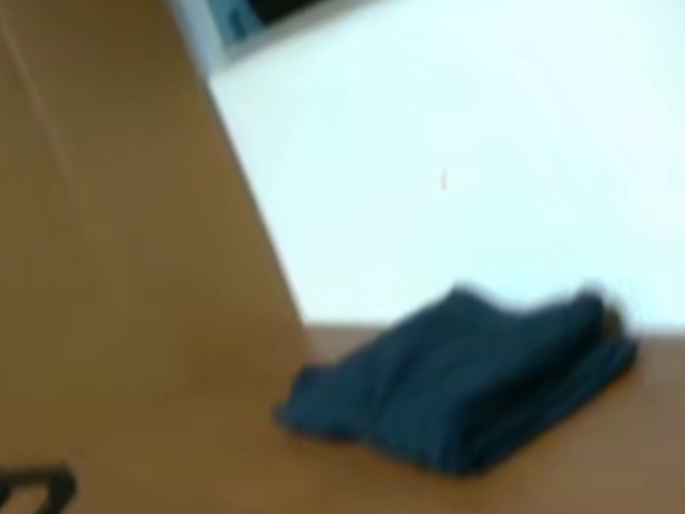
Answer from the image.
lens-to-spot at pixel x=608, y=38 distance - 0.679 m
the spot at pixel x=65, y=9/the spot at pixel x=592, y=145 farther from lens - The spot at pixel x=65, y=9
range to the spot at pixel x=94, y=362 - 1.038 m
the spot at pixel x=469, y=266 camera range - 0.898 m
